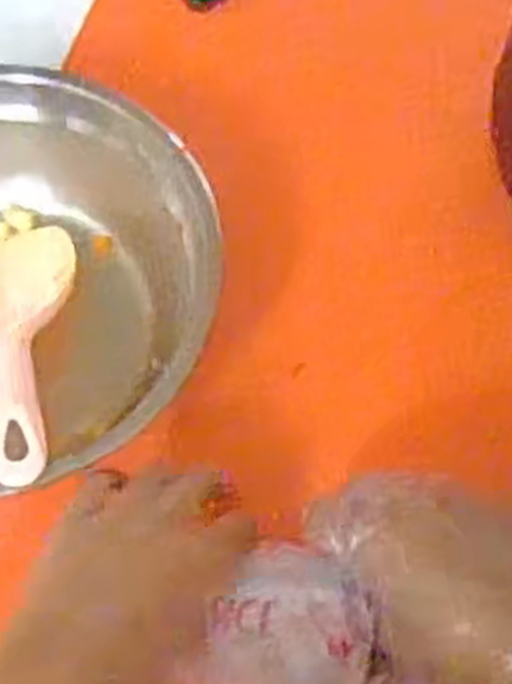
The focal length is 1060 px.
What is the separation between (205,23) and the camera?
0.68 metres

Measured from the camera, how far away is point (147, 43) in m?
0.67

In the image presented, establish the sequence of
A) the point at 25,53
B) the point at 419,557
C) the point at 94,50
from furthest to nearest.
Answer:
the point at 25,53, the point at 94,50, the point at 419,557

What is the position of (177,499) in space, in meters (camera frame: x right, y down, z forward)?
(-0.036, 0.072, 0.475)

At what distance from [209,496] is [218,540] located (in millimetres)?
21

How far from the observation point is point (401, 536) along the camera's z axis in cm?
46.0

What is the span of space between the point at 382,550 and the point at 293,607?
4.8cm

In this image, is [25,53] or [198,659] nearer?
[198,659]

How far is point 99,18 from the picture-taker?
0.67 m

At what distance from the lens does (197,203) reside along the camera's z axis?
0.53 metres

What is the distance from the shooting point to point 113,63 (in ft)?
2.19

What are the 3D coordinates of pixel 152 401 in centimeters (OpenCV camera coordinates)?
(-4.9, 2.8, 49.4)

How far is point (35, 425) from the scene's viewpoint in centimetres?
46.7

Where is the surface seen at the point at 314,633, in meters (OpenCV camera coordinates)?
(0.026, 0.130, 0.462)

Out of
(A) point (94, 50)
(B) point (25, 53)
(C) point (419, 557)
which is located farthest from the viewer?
(B) point (25, 53)

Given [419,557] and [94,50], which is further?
[94,50]

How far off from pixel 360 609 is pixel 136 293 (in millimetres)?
208

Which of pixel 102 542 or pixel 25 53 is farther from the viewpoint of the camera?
pixel 25 53

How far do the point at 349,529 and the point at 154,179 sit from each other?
208mm

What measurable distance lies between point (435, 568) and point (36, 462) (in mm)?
181

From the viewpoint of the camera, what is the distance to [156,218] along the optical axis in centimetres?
56.2

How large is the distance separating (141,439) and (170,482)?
0.083ft

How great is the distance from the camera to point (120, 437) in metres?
0.49
